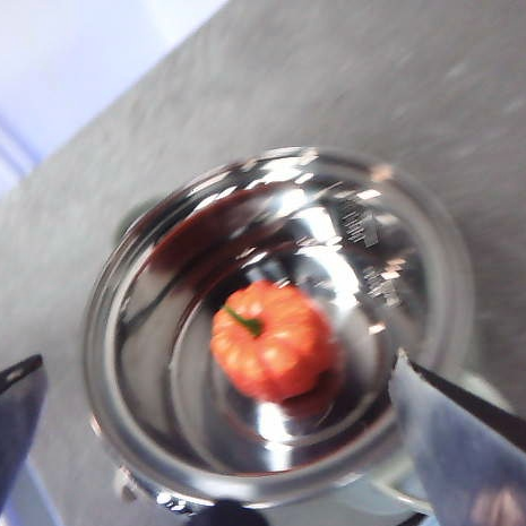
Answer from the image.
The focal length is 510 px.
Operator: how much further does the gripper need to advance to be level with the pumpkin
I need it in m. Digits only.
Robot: 0.16
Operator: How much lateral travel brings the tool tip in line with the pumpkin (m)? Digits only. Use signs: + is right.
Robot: 0.03
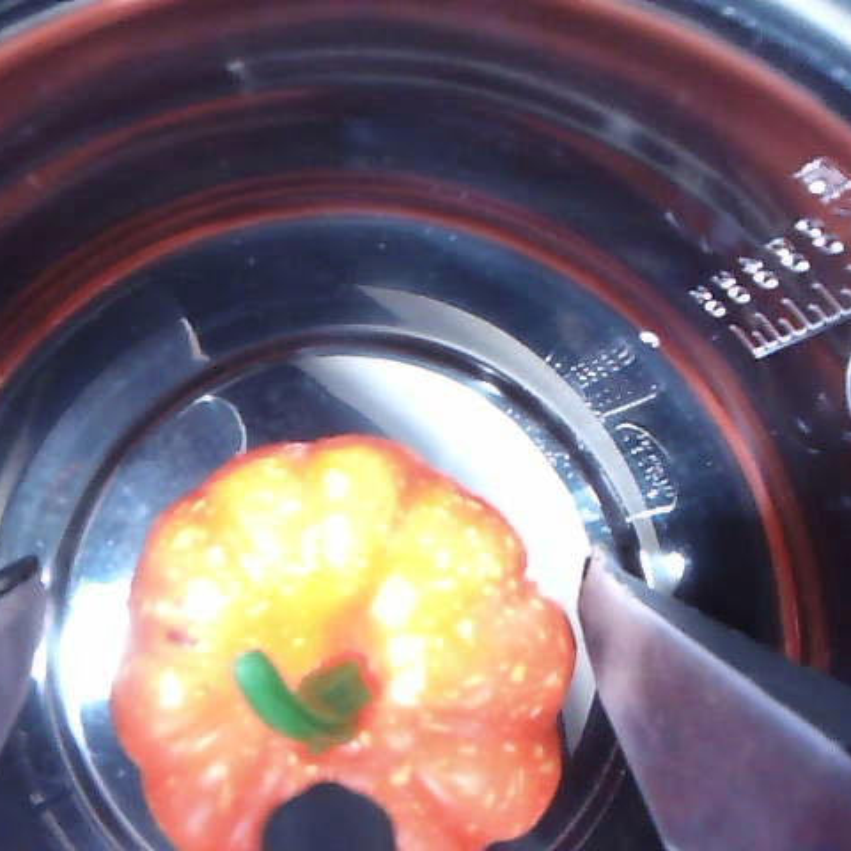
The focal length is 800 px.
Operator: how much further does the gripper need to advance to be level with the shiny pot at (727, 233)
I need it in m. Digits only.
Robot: 0.02
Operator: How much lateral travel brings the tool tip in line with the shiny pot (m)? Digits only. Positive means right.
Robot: 0.07
